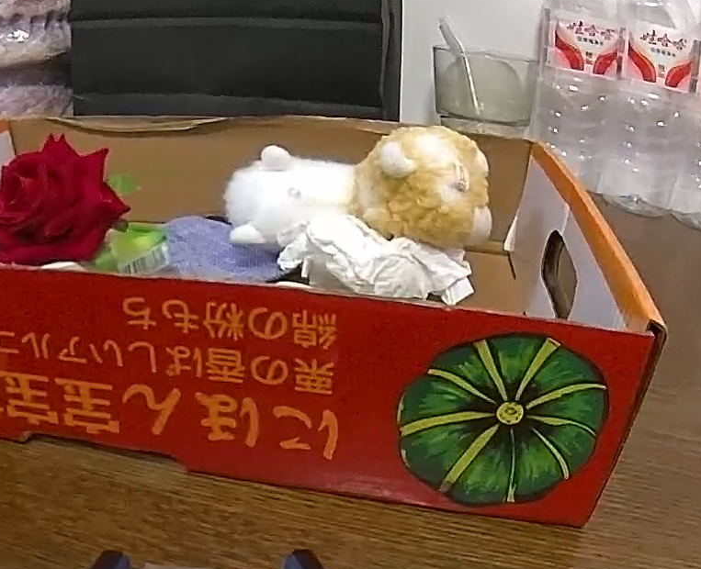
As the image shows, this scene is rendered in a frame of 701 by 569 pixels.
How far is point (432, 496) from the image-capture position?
0.198 metres

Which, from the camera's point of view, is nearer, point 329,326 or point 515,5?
point 329,326

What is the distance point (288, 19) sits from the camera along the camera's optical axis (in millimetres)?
470

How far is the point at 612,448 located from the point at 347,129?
0.812 ft

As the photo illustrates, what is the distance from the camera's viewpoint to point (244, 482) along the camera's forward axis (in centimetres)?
20.7

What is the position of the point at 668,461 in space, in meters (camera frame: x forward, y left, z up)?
(0.237, -0.125, -0.061)

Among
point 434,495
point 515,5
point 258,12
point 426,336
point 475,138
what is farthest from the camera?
point 515,5

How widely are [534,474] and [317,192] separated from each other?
0.597ft

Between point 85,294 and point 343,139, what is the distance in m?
0.229

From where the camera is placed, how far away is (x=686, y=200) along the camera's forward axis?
529mm

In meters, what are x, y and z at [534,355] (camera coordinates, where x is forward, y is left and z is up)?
(0.172, -0.048, -0.017)

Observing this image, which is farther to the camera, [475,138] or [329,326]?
[475,138]

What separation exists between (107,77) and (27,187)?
0.316 m

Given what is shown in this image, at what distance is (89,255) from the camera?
0.248 meters

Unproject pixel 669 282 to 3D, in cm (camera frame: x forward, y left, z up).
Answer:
(40.5, -20.5, 0.9)

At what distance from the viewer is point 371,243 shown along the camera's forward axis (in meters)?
0.295

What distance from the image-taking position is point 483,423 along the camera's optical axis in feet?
0.603

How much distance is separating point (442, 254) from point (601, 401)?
0.136 metres

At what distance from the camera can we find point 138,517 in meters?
0.188

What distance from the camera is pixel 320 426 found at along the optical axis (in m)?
0.191

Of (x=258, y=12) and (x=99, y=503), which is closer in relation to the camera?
(x=99, y=503)

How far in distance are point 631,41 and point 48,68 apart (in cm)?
48.4

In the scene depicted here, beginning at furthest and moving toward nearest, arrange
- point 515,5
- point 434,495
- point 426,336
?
point 515,5, point 434,495, point 426,336
